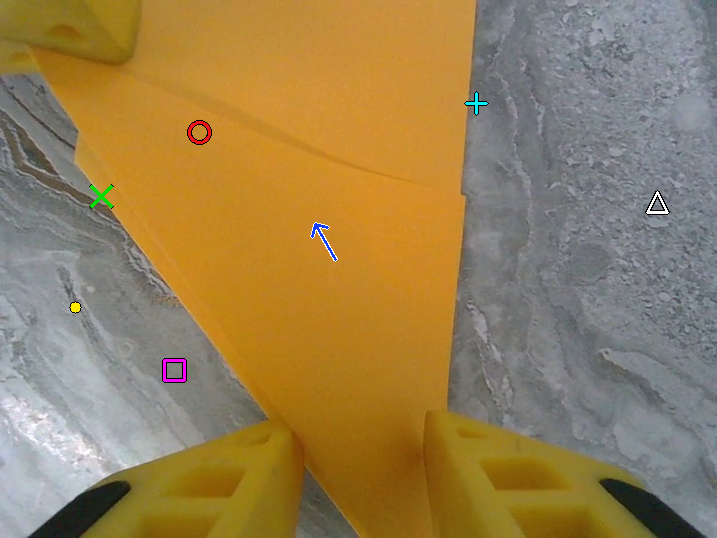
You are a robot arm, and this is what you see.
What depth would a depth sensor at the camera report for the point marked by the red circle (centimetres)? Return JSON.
{"value_cm": 9.7}
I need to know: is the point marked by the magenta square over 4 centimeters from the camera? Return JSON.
{"value": true}
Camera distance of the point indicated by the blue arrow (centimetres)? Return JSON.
{"value_cm": 10.3}
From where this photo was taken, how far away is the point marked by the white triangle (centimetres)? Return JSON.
{"value_cm": 12.2}
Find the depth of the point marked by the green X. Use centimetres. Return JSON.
{"value_cm": 10.9}
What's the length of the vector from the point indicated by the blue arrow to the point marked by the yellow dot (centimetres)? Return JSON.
{"value_cm": 6.2}
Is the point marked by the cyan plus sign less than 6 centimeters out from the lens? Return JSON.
{"value": false}
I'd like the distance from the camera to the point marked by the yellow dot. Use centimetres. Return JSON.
{"value_cm": 10.6}
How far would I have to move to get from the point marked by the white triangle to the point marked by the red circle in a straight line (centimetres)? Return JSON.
{"value_cm": 12.2}
